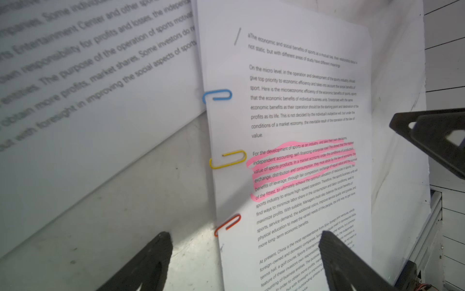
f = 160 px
If this image were a map with north pointing down, which of the blue clip at (223, 90) or the yellow paperclip at (241, 150) would lie further north? the yellow paperclip
If the image is read out row by row starting from the top, is the blue clip at (223, 90) reached before the yellow paperclip at (241, 150)? yes
